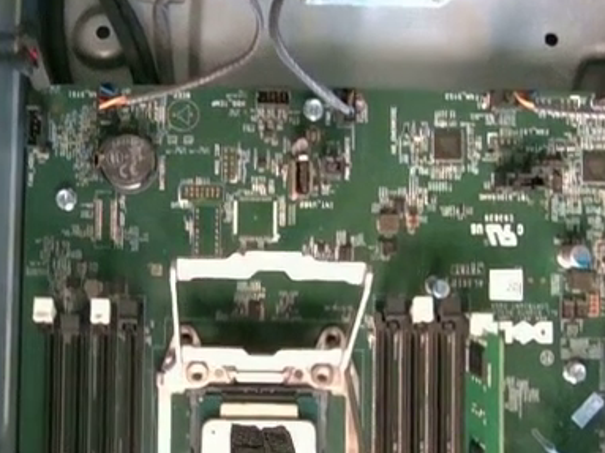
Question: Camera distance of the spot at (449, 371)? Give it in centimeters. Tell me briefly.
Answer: It's roughly 24.4 cm from the lens.

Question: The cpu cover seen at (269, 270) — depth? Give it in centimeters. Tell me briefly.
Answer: It's roughly 23.8 cm from the lens.

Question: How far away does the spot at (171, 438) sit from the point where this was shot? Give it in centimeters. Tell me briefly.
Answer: Looks like 23.5 cm.

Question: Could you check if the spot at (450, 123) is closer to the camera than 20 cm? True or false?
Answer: False

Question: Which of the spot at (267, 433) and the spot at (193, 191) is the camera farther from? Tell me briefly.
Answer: Farther: the spot at (193, 191)

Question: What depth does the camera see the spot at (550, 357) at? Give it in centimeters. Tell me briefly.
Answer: 25.4 cm, roughly.

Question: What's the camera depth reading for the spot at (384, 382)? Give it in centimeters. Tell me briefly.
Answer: I'd estimate 24.1 cm.

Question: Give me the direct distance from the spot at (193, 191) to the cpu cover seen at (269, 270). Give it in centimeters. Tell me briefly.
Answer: About 4.2 cm apart.

